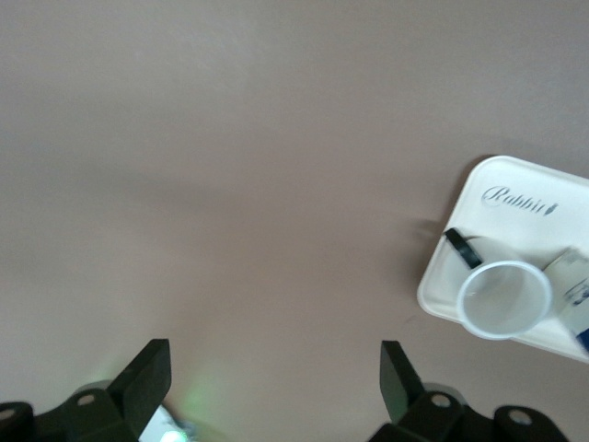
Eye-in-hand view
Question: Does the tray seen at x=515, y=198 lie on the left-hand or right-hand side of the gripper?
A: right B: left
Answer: A: right

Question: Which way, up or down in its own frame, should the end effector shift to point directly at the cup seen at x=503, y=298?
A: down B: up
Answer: A: down

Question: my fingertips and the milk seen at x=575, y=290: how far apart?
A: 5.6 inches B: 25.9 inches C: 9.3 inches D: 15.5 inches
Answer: D: 15.5 inches

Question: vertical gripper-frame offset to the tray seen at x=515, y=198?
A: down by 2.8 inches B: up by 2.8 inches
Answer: B: up by 2.8 inches

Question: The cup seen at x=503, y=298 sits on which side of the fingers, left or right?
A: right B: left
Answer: A: right

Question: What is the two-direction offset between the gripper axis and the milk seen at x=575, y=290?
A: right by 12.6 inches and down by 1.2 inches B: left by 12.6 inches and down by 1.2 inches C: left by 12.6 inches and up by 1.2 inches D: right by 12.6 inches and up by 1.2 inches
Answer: A: right by 12.6 inches and down by 1.2 inches

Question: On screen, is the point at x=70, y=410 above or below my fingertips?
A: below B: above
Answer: A: below

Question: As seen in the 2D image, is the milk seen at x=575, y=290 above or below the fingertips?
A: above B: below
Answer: A: above

